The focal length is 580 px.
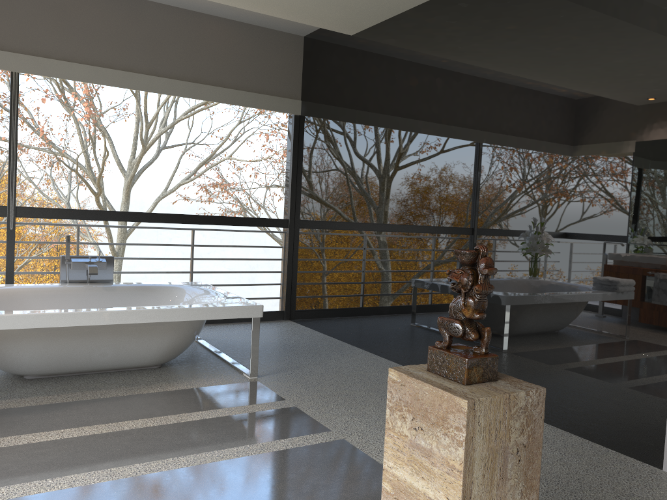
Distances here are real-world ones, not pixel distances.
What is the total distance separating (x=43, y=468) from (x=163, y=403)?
3.03 feet

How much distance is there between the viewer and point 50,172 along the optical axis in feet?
65.0

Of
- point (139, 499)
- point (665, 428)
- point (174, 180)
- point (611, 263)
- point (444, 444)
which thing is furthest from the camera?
point (174, 180)

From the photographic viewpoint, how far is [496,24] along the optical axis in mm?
3739

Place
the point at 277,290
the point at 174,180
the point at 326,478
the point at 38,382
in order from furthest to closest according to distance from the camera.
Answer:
the point at 277,290 → the point at 174,180 → the point at 38,382 → the point at 326,478

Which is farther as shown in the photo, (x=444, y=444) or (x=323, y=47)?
(x=323, y=47)

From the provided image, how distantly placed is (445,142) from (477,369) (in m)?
2.81

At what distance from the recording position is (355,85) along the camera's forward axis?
17.0 feet

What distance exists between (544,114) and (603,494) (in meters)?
2.06

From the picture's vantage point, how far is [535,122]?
345 centimetres

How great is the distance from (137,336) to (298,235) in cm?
256

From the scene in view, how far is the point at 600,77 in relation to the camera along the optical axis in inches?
122

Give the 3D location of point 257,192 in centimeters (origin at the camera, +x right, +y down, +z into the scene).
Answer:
(-105, -72, 797)

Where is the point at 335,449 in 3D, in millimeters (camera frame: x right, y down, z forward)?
(8, 1000, 2811)

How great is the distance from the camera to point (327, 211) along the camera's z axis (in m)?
5.54

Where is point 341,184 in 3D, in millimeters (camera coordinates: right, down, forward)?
(75, -552, 5338)

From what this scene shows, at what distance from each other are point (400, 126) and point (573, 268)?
192 centimetres

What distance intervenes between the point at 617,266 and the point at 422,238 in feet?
5.15

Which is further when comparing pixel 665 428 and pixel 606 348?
pixel 606 348

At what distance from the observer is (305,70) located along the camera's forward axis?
19.7ft

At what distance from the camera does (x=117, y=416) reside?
3095 mm

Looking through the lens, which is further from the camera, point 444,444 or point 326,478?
point 326,478

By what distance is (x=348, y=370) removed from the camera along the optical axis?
168 inches
